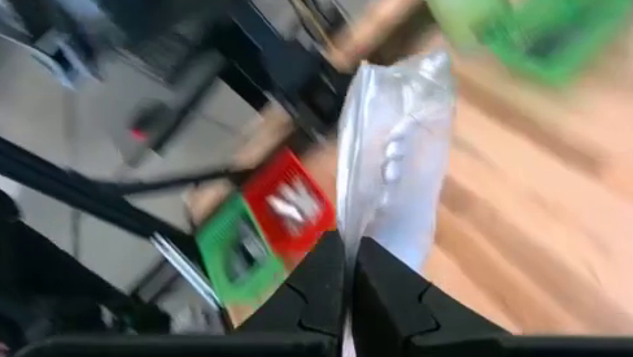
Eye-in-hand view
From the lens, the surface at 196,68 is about 106.6 centimeters away.
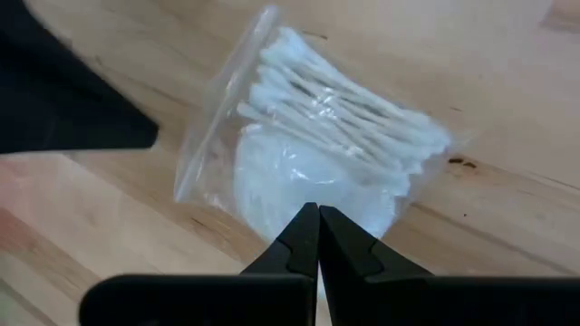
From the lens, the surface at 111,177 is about 20.3 centimeters away.
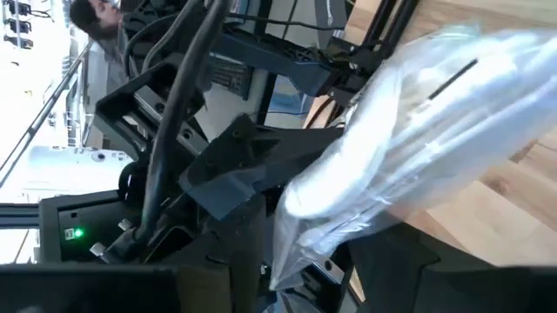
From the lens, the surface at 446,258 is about 6.0 centimeters away.
